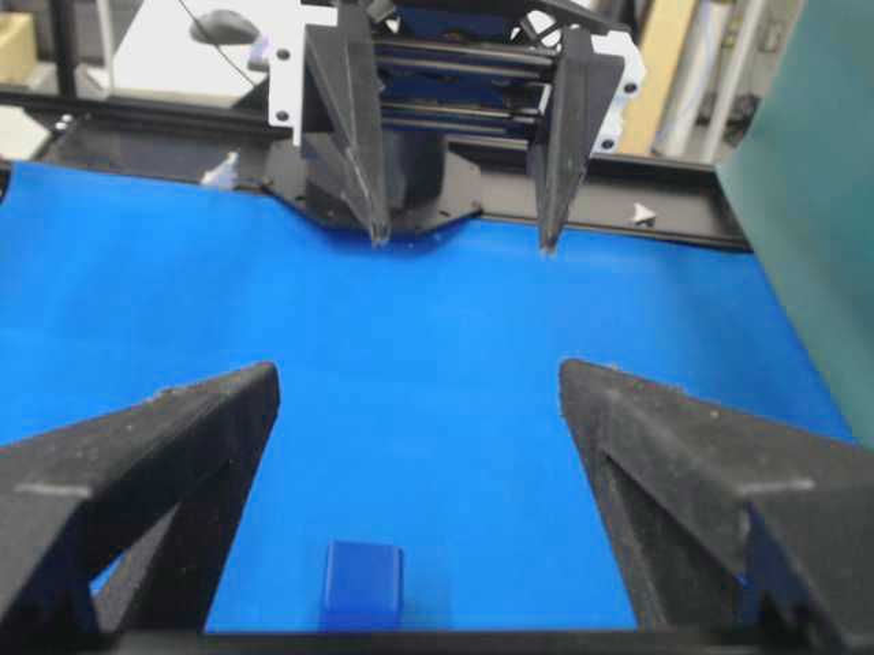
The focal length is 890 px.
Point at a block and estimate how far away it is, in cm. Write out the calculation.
Location: (362, 581)
Opposite edges: (324, 586), (403, 586)
Apparent size = 403 - 324 = 79 px
Real size ≈ 3.7 cm
Distance from the camera = focal length × real size / apparent size = 890 × 3.7 / 79 = 41.7 cm
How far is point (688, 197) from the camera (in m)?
0.92
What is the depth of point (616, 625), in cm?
47.5
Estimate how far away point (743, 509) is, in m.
0.08
